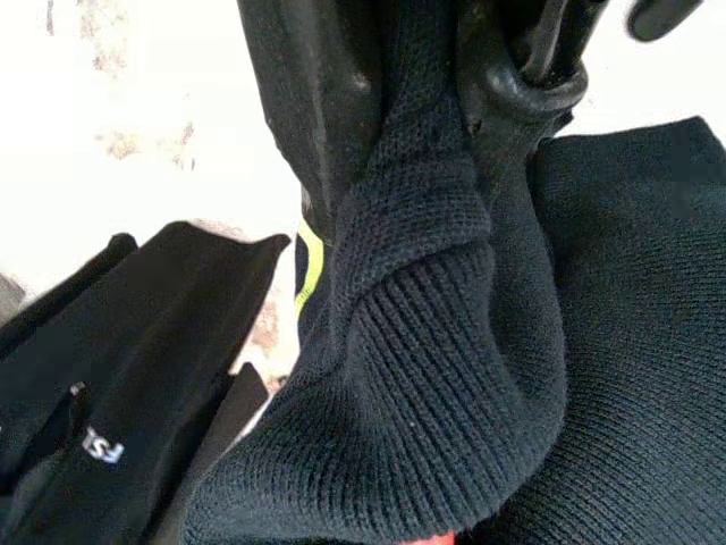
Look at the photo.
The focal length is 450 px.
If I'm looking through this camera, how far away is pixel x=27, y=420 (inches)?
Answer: 17.5 in.
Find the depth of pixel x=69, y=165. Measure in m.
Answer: 0.922 m.
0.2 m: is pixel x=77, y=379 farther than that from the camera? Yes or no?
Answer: Yes.
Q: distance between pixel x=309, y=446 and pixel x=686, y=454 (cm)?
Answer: 6.1 cm.
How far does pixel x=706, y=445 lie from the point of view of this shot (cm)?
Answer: 7.2 cm.
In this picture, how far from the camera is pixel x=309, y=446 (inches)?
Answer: 2.4 in.
